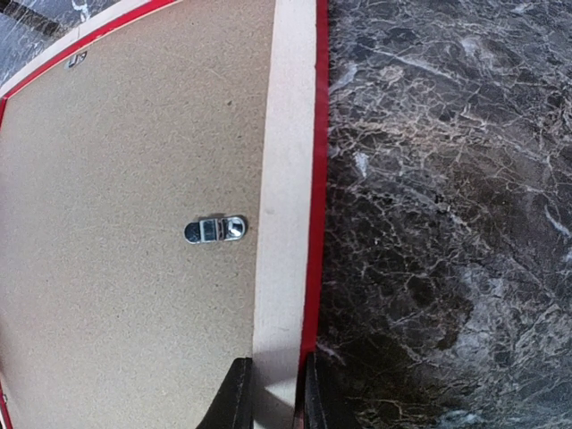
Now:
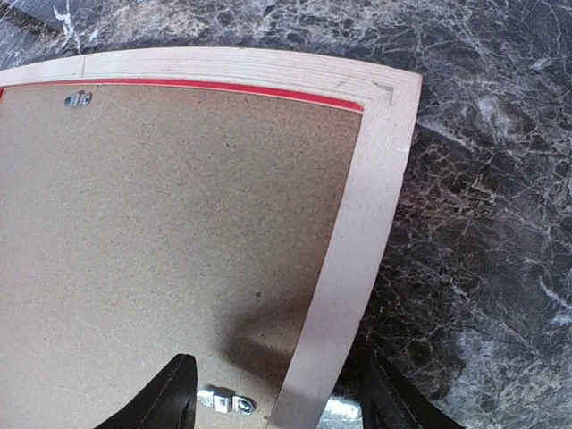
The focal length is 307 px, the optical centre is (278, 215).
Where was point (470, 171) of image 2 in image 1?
[458, 100]
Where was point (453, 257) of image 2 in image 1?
[448, 184]
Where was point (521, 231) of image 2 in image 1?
[518, 158]
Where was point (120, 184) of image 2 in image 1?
[125, 136]
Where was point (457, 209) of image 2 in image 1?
[447, 136]
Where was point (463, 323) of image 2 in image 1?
[466, 257]
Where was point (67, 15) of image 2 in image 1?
[84, 5]
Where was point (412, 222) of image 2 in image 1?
[402, 150]
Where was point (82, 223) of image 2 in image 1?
[88, 177]
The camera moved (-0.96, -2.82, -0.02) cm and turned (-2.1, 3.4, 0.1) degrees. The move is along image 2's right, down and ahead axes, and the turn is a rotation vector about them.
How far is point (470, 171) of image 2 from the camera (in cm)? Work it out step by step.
Match in image 1: (458, 100)
Lens distortion: too large to triangulate
Depth ≈ 9.2 cm
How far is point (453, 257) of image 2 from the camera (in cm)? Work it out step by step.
Match in image 1: (448, 184)
Lens distortion: too large to triangulate
Depth ≈ 9.4 cm
